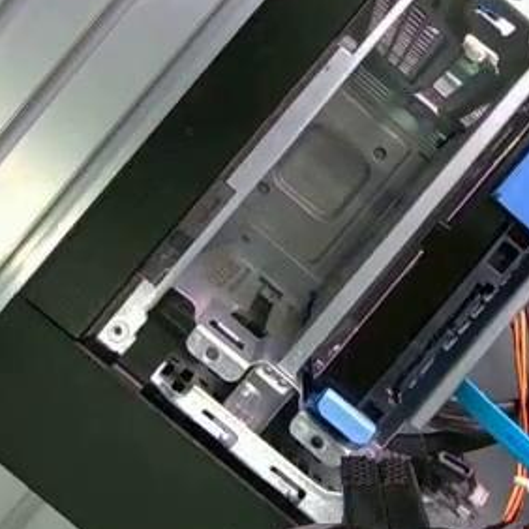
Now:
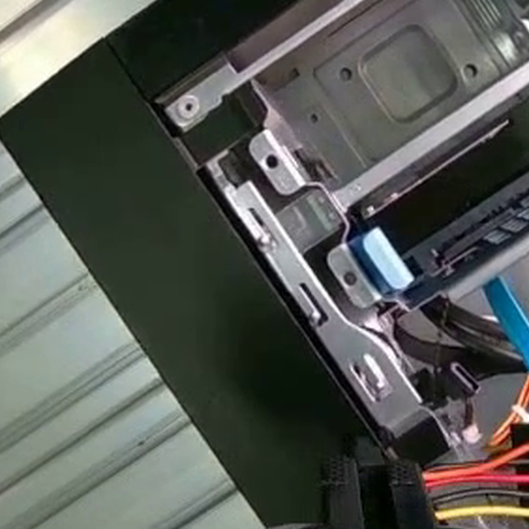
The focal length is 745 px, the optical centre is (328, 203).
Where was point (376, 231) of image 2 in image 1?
[328, 392]
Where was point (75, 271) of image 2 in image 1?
hidden
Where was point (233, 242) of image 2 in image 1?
[195, 451]
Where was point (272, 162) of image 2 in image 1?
[212, 354]
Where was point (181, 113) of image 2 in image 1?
[112, 338]
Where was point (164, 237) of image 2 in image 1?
[128, 464]
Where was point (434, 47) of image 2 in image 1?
[340, 141]
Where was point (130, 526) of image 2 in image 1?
out of view
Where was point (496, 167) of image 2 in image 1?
[424, 296]
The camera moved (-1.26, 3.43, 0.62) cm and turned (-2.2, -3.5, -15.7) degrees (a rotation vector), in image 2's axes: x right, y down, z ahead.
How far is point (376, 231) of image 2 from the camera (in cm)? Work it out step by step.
Match in image 1: (328, 392)
Lens distortion: small
With the camera's turn undone = (328, 392) rotated by (2.2, 3.5, 15.7) degrees = (326, 361)
Disparity in y = 361 - 231 = 130 px
Pixels from centre = 361 - 203 = 158 px
Depth = (focal length * move down - pixels from centre * move ahead) / disparity = (745 * 3.43 - 158 * 0.62) / 130 = (2555.35 - 97.96) / 130 = 2457.39 / 130 = 18.9 cm
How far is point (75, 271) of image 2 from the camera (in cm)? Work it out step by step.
Match in image 1: hidden, so can't triangulate
Estimated depth: about 35.9 cm
